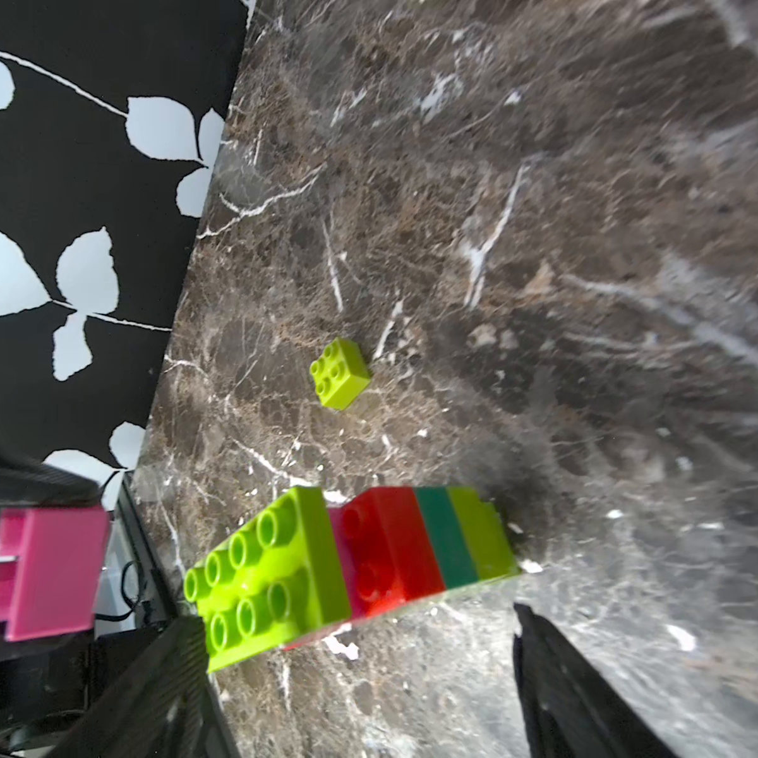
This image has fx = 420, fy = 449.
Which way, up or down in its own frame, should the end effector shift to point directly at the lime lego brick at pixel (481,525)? down
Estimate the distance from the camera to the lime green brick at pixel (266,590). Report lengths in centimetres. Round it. ~11 cm
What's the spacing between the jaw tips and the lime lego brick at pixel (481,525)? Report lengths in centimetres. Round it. ~9 cm
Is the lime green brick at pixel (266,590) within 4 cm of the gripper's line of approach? yes
